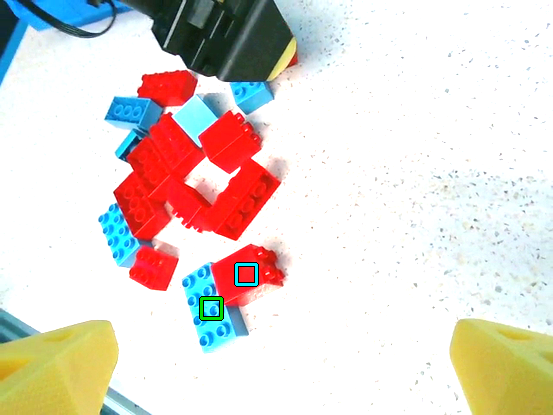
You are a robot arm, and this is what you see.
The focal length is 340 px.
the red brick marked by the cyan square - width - 3 centimetres.
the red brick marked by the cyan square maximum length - 5 centimetres.
